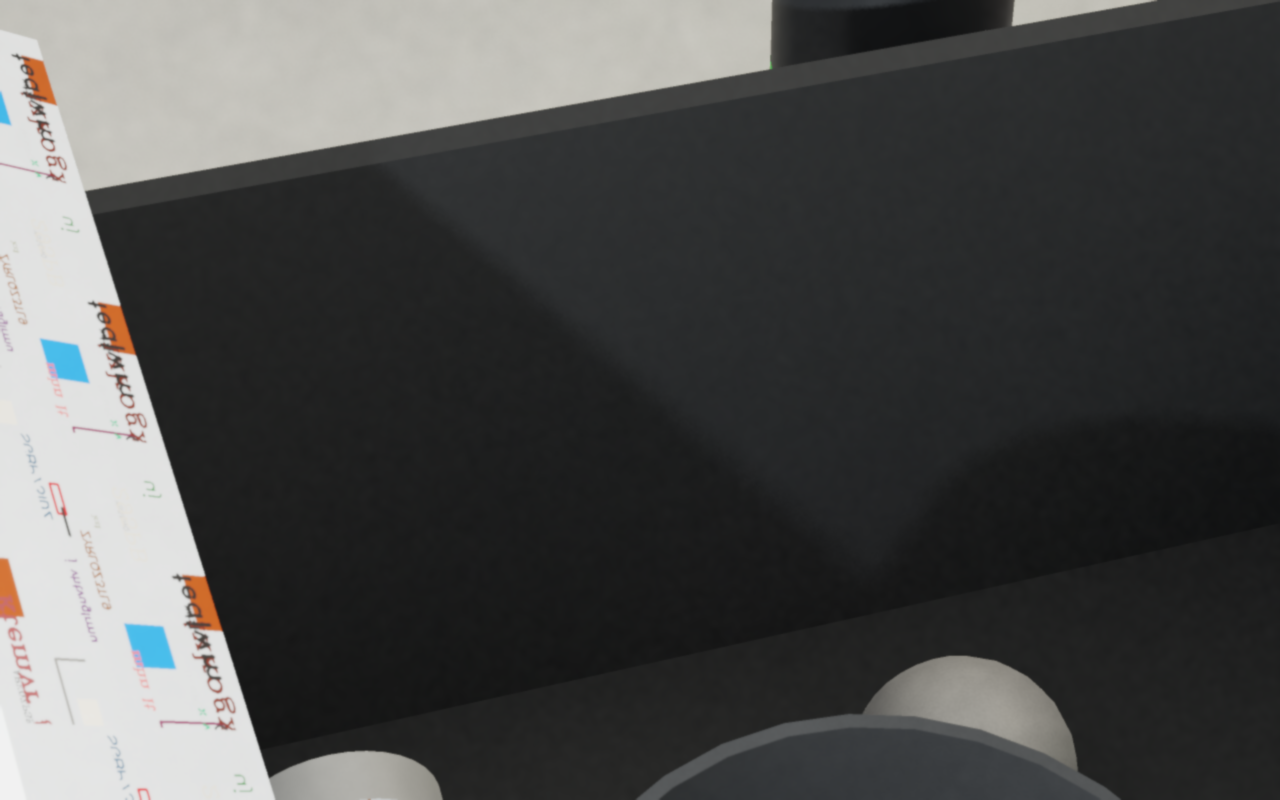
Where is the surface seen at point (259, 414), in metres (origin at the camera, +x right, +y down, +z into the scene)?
(-0.106, 0.004, 0.734)

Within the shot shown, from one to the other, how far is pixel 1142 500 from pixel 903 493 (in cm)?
8.9

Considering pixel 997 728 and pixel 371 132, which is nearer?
pixel 997 728

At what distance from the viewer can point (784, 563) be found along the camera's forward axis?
2.743 feet

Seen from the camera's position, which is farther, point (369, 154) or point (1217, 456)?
point (1217, 456)

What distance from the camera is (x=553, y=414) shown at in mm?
766

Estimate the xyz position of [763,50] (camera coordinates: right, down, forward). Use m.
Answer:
(0.061, -0.172, 1.295)

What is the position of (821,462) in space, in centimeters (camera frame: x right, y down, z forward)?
(5.6, 1.9, 81.1)

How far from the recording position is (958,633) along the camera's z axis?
0.857 m

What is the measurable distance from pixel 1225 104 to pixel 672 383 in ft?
0.587

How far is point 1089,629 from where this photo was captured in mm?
858

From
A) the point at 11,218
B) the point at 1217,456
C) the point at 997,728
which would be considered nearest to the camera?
the point at 11,218

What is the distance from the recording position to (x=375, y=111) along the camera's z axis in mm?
1324

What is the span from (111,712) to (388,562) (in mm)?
313

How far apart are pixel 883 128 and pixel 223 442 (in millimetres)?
204

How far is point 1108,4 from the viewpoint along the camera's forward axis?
1.273 m

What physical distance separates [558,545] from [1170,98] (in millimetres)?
225

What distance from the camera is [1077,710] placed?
0.832 metres

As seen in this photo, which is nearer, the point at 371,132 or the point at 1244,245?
the point at 1244,245

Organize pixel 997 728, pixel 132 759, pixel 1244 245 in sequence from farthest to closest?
1. pixel 1244 245
2. pixel 997 728
3. pixel 132 759

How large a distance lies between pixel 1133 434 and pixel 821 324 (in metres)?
0.130

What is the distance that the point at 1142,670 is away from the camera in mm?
845

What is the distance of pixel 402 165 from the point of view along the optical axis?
2.271 feet
